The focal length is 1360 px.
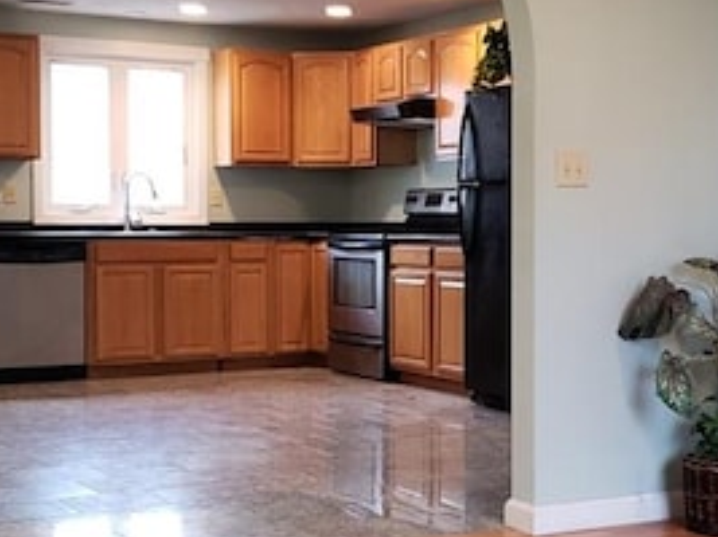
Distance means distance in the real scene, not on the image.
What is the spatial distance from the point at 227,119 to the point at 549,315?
4982mm

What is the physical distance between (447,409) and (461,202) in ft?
3.37

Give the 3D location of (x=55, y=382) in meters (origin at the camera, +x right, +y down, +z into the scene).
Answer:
(-1.73, 0.65, 7.91)

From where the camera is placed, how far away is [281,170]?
913cm

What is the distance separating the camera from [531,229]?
3.99 meters

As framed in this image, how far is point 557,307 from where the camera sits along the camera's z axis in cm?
402

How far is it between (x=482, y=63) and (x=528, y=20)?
9.33 feet

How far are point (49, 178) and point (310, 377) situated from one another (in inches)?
79.5

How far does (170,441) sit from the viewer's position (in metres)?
5.76

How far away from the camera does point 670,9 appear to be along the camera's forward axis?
165 inches

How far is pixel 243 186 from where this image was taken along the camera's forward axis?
9.06m

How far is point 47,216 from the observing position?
845 centimetres

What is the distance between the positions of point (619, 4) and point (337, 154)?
4.65 meters

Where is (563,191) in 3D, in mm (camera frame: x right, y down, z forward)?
(608, -228, 4017)

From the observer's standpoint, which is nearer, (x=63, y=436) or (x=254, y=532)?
(x=254, y=532)

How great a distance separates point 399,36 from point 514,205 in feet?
15.9

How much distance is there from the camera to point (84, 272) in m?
8.00

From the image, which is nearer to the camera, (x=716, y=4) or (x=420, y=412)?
(x=716, y=4)

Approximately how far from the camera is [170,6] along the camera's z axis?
26.2 feet

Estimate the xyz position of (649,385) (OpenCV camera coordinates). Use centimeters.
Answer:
(90, 36, 418)

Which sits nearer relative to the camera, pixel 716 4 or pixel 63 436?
pixel 716 4
